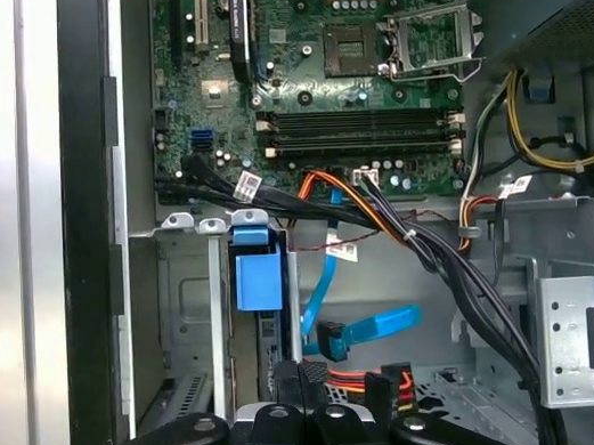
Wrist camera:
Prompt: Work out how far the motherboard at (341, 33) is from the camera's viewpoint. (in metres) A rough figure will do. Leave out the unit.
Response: 0.36

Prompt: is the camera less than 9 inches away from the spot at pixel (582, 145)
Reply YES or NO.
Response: NO.

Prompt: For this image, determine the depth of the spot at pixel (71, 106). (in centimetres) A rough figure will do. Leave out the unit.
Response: 19

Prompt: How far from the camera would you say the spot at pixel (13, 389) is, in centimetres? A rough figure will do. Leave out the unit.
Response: 36

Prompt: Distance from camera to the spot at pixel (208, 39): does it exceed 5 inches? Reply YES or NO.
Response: YES.

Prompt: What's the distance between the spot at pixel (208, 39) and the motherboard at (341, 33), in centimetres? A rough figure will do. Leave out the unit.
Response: 11

